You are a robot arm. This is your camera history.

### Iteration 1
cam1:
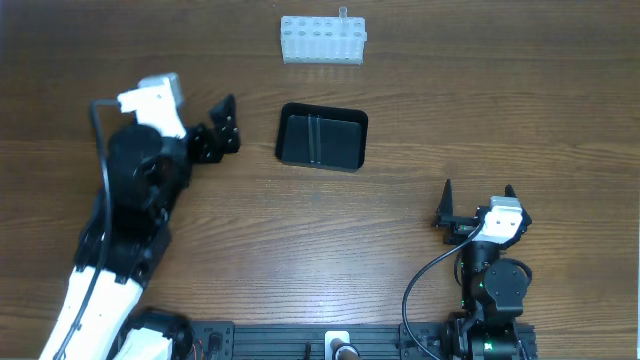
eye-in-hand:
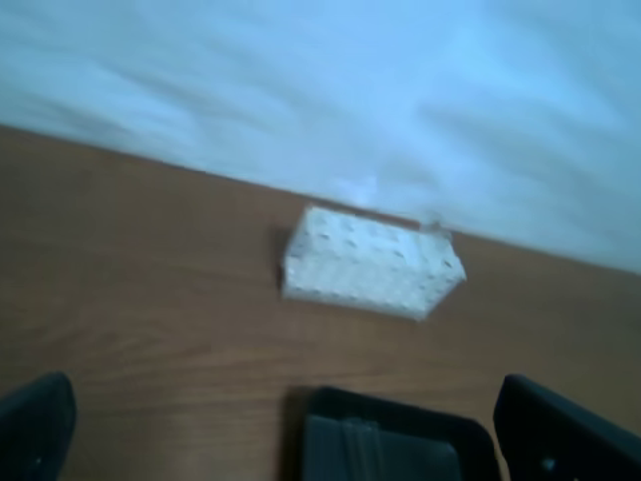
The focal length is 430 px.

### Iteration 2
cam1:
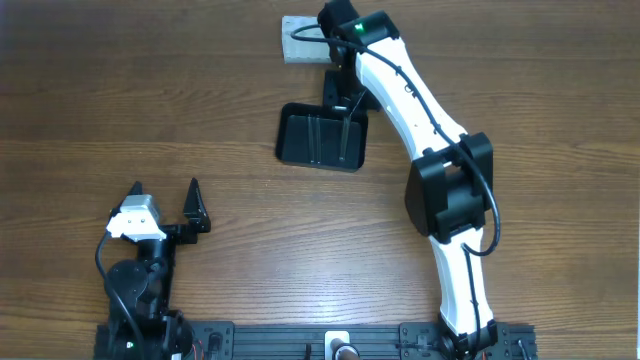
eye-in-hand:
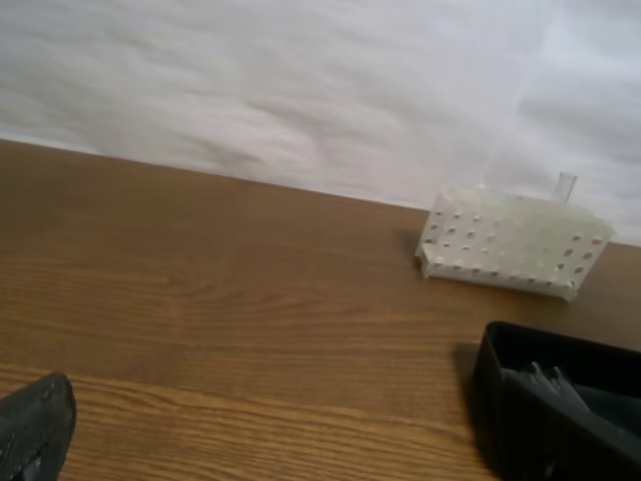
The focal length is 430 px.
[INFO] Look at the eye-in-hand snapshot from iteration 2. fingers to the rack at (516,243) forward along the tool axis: 358mm
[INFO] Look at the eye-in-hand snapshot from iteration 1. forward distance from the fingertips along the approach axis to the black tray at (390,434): 218mm
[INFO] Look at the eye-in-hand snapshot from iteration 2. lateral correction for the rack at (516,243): right
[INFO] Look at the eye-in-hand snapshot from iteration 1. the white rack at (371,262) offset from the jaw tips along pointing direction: 327mm
